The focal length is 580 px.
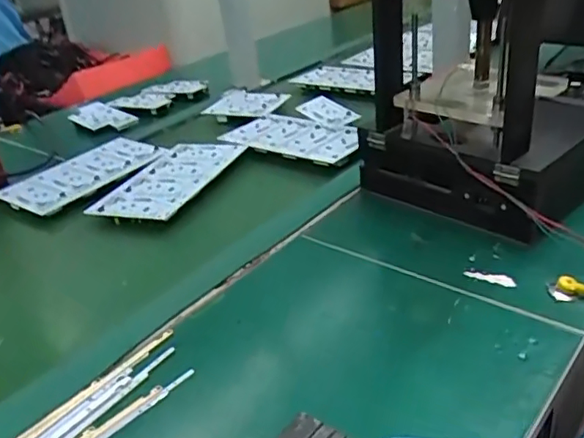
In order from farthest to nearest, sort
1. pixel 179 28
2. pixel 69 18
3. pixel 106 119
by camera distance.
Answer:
pixel 69 18, pixel 179 28, pixel 106 119

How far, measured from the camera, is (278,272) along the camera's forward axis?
0.566m

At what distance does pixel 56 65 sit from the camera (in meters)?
1.637

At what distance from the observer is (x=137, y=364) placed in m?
0.490

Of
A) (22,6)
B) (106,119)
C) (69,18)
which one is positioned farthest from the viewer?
(22,6)

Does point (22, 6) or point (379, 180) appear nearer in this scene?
point (379, 180)

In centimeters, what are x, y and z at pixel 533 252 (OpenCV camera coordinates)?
(23.4, 3.2, 56.6)

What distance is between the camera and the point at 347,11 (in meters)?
1.635

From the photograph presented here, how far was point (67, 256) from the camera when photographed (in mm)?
706

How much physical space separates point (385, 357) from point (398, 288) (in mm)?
77

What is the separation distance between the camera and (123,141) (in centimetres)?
87.1

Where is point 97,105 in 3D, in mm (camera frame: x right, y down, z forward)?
(-340, -197, 1013)

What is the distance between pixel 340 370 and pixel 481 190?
24.1cm

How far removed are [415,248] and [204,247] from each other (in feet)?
0.843

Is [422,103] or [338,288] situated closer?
[338,288]

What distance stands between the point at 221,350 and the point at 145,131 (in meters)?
0.577

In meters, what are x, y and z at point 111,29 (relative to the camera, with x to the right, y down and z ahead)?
(-0.527, -0.554, 1.702)

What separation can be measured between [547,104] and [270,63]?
1200mm

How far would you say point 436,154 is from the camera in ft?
2.055

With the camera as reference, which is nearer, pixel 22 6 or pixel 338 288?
pixel 338 288

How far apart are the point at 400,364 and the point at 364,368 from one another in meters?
0.031

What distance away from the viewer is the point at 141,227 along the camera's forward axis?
2.263 feet

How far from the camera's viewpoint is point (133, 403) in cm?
45.3
